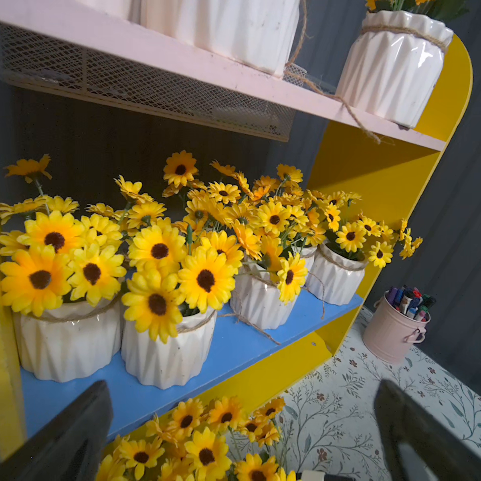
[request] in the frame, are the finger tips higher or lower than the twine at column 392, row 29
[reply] lower
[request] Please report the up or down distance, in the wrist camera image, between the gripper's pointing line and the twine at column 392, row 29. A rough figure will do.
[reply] up: 14 centimetres
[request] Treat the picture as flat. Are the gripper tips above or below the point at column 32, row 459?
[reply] above
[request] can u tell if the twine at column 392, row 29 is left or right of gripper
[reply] right
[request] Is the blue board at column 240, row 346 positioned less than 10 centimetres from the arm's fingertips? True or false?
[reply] false
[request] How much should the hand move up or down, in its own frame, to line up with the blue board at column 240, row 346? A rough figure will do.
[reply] down: 17 centimetres
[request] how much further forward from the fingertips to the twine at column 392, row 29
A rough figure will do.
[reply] ~24 centimetres
